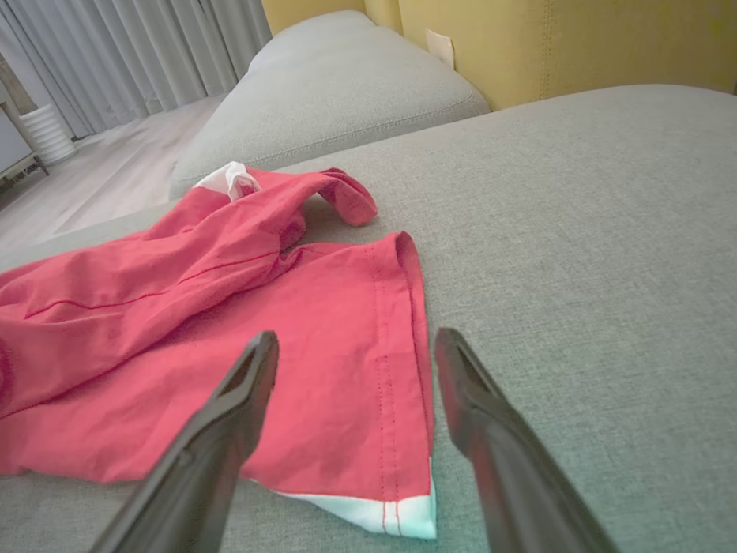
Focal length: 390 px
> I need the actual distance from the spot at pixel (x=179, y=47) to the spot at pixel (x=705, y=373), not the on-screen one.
About 157.0 inches
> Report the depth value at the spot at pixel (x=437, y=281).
About 8.4 inches
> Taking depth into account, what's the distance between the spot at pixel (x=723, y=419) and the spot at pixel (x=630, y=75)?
About 21.6 inches
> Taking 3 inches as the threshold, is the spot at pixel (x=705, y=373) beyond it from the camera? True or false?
True
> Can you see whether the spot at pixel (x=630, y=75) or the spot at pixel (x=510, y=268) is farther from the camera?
The spot at pixel (x=630, y=75)
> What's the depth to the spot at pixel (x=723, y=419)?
About 5.4 inches
